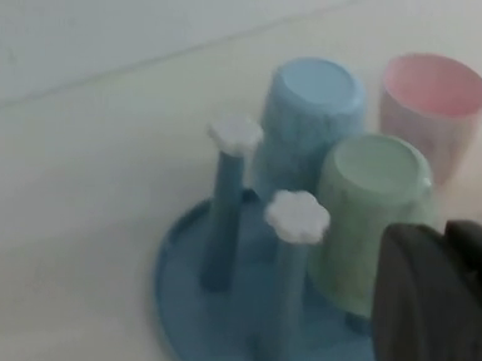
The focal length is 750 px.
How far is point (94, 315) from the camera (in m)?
0.523
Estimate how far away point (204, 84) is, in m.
0.715
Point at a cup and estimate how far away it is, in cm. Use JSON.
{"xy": [436, 100], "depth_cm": 60.7}
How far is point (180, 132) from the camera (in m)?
0.665
